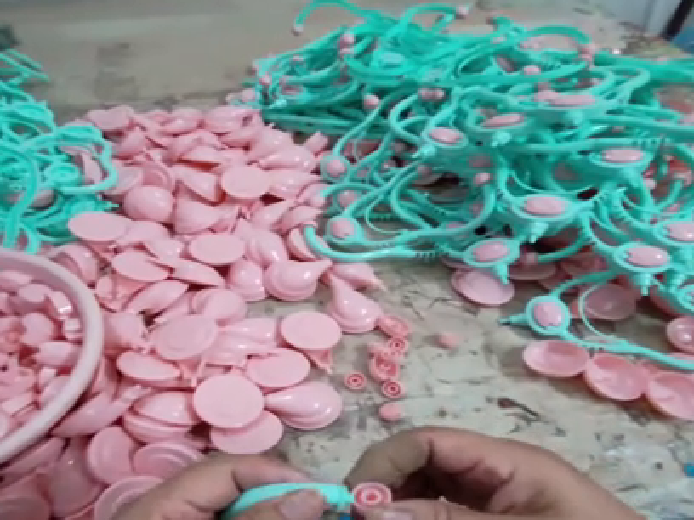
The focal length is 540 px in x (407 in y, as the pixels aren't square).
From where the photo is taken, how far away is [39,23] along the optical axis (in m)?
0.91

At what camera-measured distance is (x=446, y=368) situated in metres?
0.41

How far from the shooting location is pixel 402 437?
212 mm

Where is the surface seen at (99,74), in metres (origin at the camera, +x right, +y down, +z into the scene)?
(-0.346, -0.336, 0.745)

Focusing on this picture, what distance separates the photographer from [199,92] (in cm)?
72.5

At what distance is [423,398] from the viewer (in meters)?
0.38

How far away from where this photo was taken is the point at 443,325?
43.8cm

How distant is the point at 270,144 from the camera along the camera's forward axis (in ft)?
1.87

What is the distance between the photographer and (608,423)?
381 millimetres

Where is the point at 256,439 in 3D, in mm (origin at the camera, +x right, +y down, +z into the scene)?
(-59, 153, 324)

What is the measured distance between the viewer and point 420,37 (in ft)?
1.98
